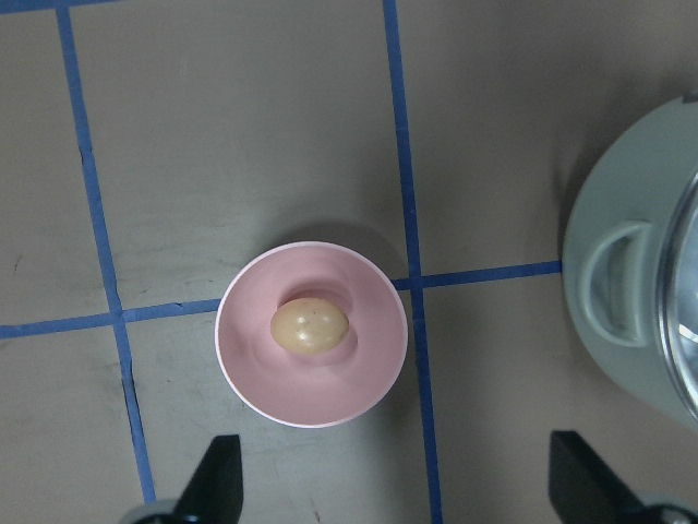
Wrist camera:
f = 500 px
What's the depth to pixel (522, 183) (metres)? Leave out the unit.
=> 0.399
Locate an egg and estimate the distance from the camera (metres).
=> (311, 328), 0.360 metres
